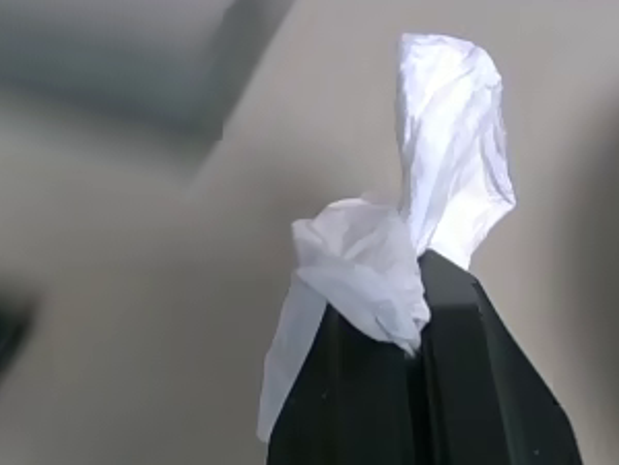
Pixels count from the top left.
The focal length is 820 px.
Query: Pick the farther one: the point at (180, 435) or the point at (372, 73).
Result: The point at (372, 73).
Query: Find the distance between the point at (13, 218) and the camera. Measure in cm.
Result: Roughly 22.3 cm.
Query: Give me the depth of the point at (151, 89). Measure in cm.
Result: Roughly 21.6 cm.
